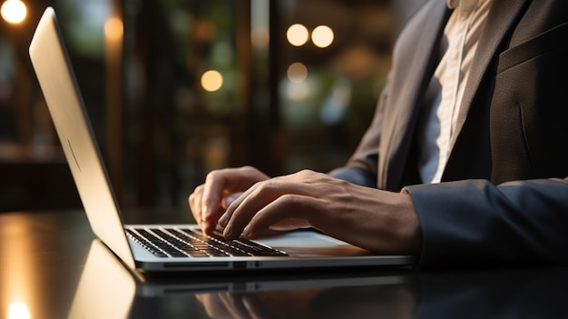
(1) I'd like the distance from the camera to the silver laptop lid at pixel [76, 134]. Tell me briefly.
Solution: 784 millimeters from the camera.
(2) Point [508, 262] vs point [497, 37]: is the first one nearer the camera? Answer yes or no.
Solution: yes
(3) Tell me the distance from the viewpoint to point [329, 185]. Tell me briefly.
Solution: Looks like 820 millimeters.
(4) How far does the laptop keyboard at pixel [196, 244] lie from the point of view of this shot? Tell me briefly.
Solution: Depth: 847 millimeters.
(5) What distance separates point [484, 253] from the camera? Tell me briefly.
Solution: Somewhere near 789 millimeters.
